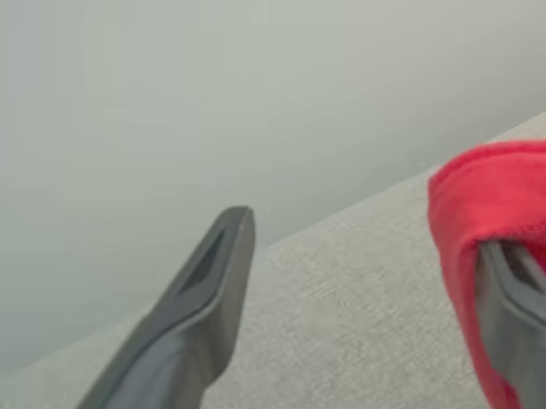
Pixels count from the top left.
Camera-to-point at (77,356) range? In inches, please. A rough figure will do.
About 15 inches.
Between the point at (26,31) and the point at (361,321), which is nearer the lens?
The point at (361,321).
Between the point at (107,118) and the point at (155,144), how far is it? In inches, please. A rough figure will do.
About 2 inches.
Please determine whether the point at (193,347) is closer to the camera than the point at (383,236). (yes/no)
Yes.
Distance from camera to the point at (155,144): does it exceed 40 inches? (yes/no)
No.
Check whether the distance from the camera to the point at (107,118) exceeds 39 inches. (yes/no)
No.
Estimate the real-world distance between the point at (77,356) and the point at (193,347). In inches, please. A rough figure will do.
About 13 inches.
